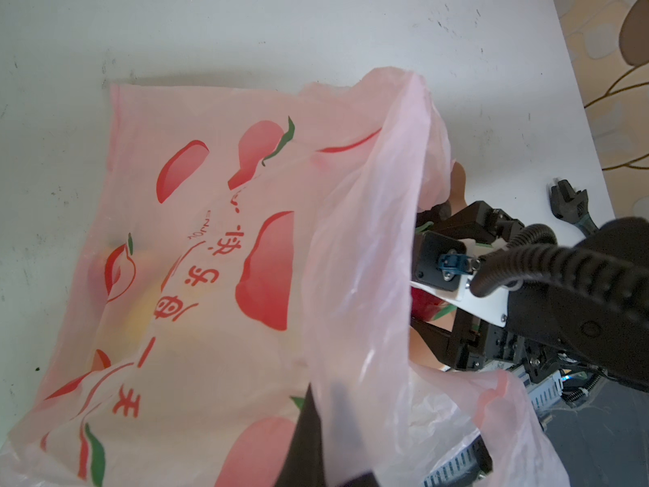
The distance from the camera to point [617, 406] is 486 mm.
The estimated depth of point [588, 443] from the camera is 454 mm.
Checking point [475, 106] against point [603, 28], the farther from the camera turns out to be point [603, 28].
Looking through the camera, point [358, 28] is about 397 mm away.
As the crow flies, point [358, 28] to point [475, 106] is 228 mm.
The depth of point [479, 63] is 467 mm.
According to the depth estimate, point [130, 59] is 304 mm from the camera.
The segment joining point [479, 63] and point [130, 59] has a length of 522 mm.
